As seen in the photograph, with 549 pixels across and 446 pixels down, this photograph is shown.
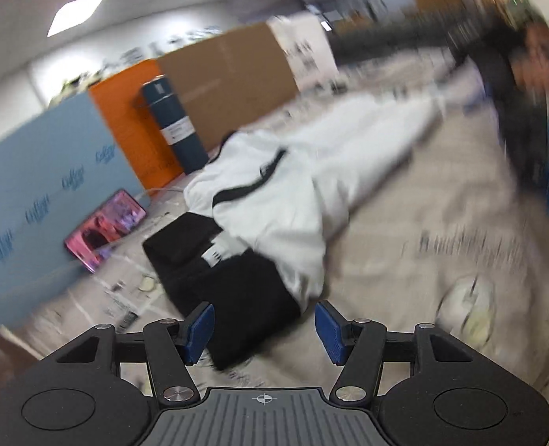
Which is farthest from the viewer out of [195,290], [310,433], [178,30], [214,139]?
[178,30]

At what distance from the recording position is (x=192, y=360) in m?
0.095

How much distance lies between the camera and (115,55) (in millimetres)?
3499

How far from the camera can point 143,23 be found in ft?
12.314

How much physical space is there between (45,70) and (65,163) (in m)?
4.143

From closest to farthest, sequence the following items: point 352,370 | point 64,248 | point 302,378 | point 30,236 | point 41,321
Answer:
point 352,370
point 302,378
point 41,321
point 30,236
point 64,248

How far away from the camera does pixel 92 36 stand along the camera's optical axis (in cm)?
314.7

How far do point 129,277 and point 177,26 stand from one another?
5.586 metres

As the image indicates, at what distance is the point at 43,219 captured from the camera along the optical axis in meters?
0.354

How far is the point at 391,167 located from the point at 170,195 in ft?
1.340

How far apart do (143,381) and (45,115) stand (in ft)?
1.487

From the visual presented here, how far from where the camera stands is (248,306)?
0.636 feet

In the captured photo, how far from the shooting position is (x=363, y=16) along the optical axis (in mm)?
2500

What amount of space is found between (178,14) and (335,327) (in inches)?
233.99

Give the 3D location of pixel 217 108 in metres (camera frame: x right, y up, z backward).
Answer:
(-0.145, 0.297, -0.712)

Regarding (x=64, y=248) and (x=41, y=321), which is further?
(x=64, y=248)

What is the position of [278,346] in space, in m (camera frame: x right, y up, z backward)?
(0.003, -0.077, -0.173)

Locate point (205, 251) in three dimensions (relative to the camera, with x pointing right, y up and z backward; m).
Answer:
(-0.067, -0.028, -0.283)

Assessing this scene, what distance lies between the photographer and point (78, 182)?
417 mm

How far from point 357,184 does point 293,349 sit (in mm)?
157

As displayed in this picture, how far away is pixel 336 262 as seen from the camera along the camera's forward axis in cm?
21.3

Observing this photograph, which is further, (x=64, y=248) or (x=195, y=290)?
(x=64, y=248)

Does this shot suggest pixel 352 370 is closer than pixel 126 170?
Yes
